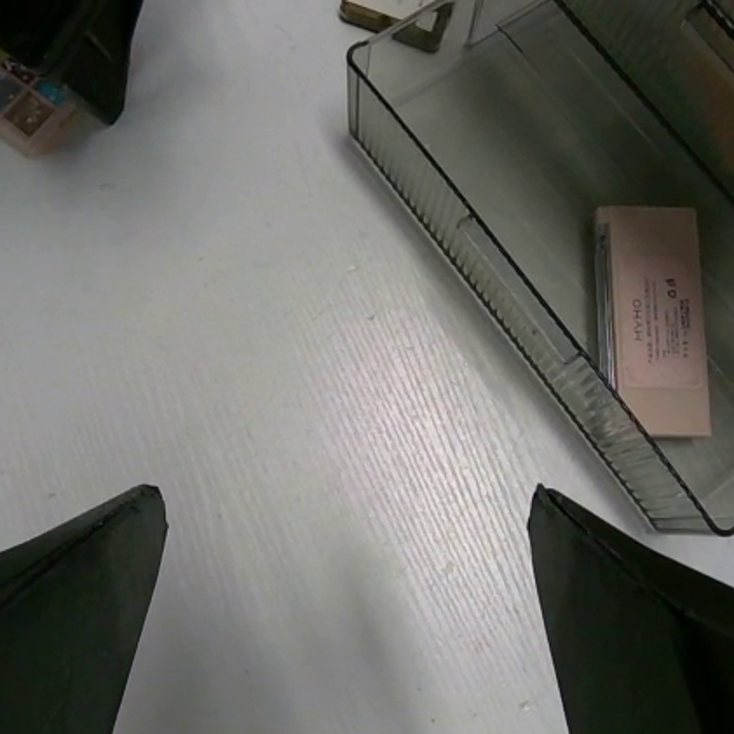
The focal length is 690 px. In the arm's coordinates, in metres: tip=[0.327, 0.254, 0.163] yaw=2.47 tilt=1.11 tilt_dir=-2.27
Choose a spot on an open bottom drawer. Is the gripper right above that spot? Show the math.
Open bottom drawer: at (480, 262)
Where the gripper would land: (338, 543)
Error right in the picture ≈ 0.057 m
Error up in the picture ≈ 0.116 m
Picture right, in the arm's axes = (cos(yaw), sin(yaw)) = (cos(2.47), sin(2.47)) = (-0.783, 0.622)
Picture up, in the arm's axes = (-sin(yaw), cos(yaw)) = (-0.622, -0.783)
Move = error right * picture right + error up * picture up = 0.057 * (-0.783, 0.622) + 0.116 * (-0.622, -0.783) = (-0.117, -0.055) m
New position = tip + move = (0.327, 0.254) + (-0.117, -0.055) = (0.210, 0.199) m
Length of the move = sqrt((-0.117)^2 + (-0.055)^2) = 0.129 m
Lined up (within 0.02 m)? 0.129 >= 0.02, so no
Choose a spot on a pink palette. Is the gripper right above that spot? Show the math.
Pink palette: at (651, 319)
Where the gripper would land: (338, 543)
Error right in the picture ≈ 0.135 m
Error up in the picture ≈ 0.097 m
Picture right, in the arm's axes = (cos(yaw), sin(yaw)) = (cos(2.47), sin(2.47)) = (-0.783, 0.622)
Picture up, in the arm's axes = (-sin(yaw), cos(yaw)) = (-0.622, -0.783)
Move = error right * picture right + error up * picture up = 0.135 * (-0.783, 0.622) + 0.097 * (-0.622, -0.783) = (-0.166, 0.008) m
New position = tip + move = (0.327, 0.254) + (-0.166, 0.008) = (0.161, 0.262) m
Length of the move = sqrt((-0.166)^2 + 0.008^2) = 0.166 m
Lined up (within 0.02 m)? 0.166 >= 0.02, so no
